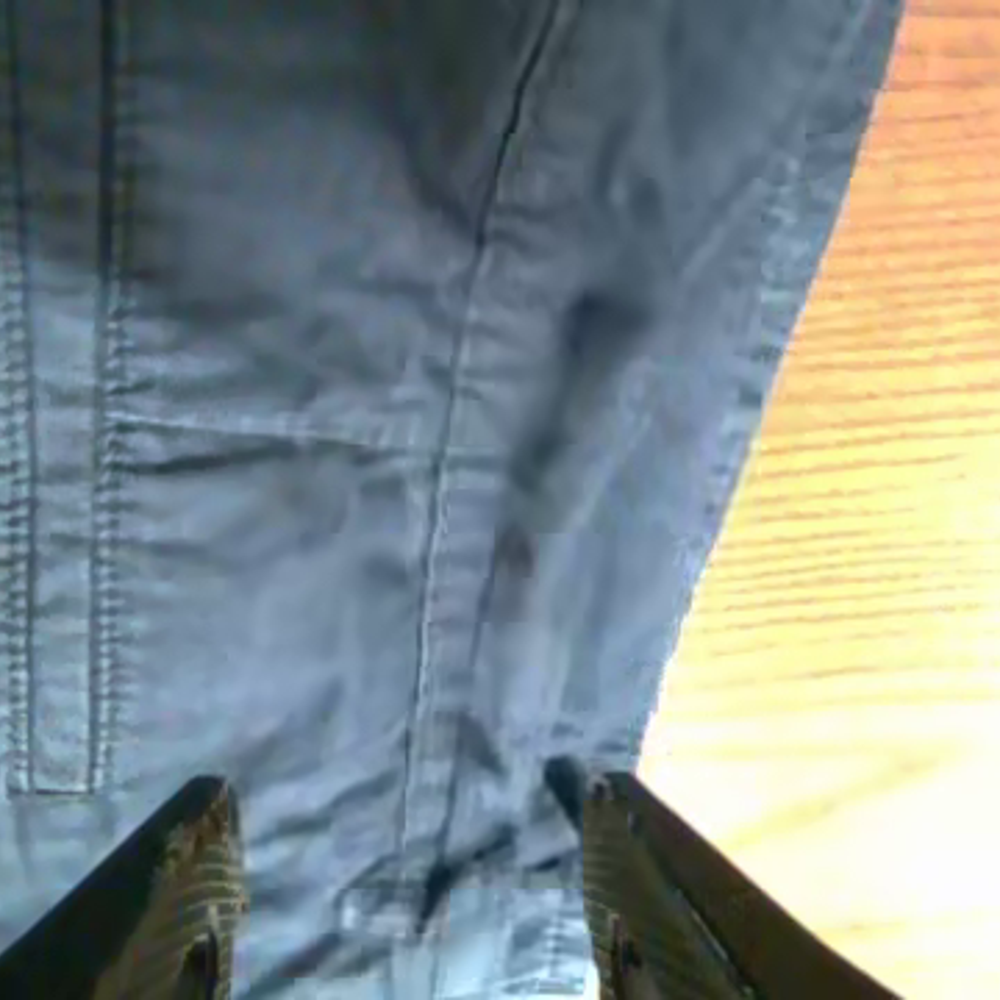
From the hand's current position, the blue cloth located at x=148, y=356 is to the left.
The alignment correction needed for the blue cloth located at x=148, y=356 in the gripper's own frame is 1.8 inches to the left and 1.0 inches up.
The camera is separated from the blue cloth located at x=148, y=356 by 6.2 inches.
